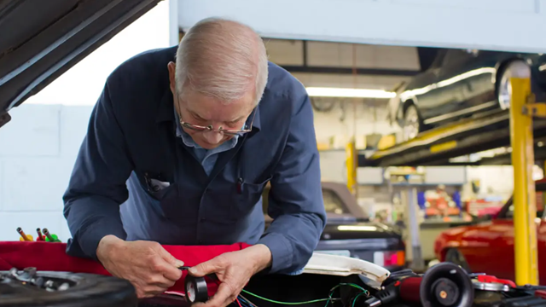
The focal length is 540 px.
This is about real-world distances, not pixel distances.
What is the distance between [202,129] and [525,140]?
331 cm

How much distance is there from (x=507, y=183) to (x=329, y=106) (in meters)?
4.35

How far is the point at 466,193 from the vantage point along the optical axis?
1172 centimetres

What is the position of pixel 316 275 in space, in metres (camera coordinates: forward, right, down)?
(1.39, 0.11, 0.32)

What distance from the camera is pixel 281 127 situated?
1503 mm

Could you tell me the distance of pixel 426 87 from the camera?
17.9 feet

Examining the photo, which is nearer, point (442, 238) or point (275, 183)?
point (275, 183)

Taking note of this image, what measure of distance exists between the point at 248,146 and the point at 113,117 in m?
0.38

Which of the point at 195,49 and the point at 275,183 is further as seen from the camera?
the point at 275,183

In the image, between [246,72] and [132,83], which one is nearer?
[246,72]

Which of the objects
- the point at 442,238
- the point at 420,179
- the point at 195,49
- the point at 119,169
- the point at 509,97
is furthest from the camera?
the point at 420,179

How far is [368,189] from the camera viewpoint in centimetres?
1146

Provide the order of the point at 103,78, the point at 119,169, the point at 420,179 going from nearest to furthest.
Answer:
1. the point at 119,169
2. the point at 103,78
3. the point at 420,179

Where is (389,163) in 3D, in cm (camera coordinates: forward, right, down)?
(646, 140, 12)

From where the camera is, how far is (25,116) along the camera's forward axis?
9.01ft

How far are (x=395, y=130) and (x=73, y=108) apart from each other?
9825mm

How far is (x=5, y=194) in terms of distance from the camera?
106 inches

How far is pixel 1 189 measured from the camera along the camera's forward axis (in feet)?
8.81

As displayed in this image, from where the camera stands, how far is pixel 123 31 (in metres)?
2.79

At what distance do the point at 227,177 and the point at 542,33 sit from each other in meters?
2.99

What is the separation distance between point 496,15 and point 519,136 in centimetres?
90

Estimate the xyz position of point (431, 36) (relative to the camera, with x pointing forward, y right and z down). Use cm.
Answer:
(341, 100, -74)

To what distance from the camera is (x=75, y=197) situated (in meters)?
1.47
